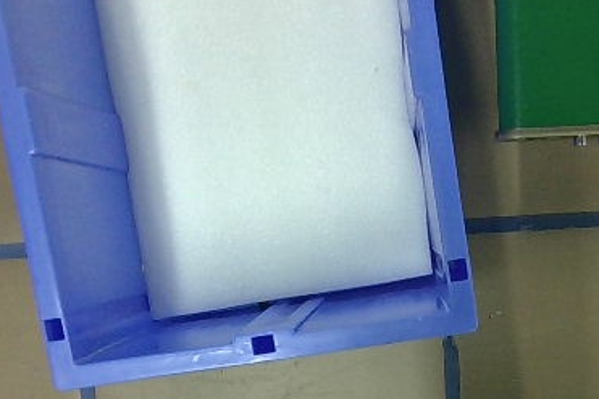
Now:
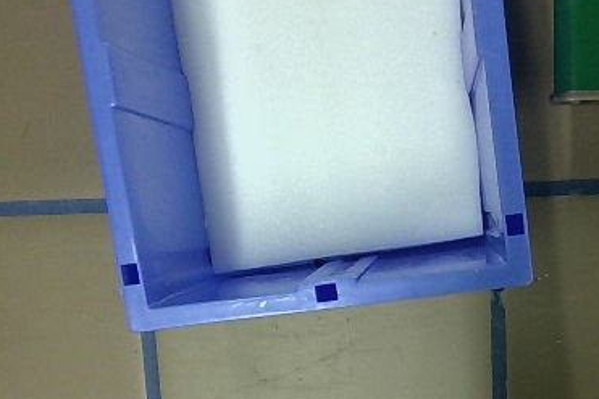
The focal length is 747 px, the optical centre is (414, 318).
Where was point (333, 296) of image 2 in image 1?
[271, 348]
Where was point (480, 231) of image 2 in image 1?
[429, 271]
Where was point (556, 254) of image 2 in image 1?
[508, 291]
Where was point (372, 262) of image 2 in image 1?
[317, 305]
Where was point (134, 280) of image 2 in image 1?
[59, 336]
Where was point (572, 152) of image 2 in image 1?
[520, 188]
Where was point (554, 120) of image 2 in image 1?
[501, 156]
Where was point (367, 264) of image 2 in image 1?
[311, 308]
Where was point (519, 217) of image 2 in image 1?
[462, 262]
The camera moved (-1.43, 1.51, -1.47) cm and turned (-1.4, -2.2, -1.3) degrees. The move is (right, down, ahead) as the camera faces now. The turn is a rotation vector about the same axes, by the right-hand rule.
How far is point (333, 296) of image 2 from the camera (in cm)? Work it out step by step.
Match in image 1: (271, 348)
Lens distortion: small
Corrected for the turn = (271, 348) rotated by (1.4, 2.2, 1.3) degrees = (300, 327)
Parallax in x = 300 - 333 = -33 px
Pixels from centre = 300 - 414 = -114 px
Depth = (focal length * move right - pixels from centre * move ahead) / parallax = (747 * (-1.43) - (-114) * (-1.47)) / (-33) = (-1068.21 - 167.58) / (-33) = -1235.79 / (-33) = 37.4 cm
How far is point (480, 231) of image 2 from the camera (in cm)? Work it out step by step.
Match in image 1: (429, 271)
Lens distortion: small
Corrected for the turn = (429, 271) rotated by (1.4, 2.2, 1.3) degrees = (459, 253)
Parallax in y = 253 - 231 = 22 px
Pixels from centre = 253 - 318 = -65 px
Depth = (focal length * move down - pixels from centre * move ahead) / parallax = (747 * 1.51 - (-65) * (-1.47)) / 22 = (1127.97 - 95.55) / 22 = 1032.42 / 22 = 46.9 cm
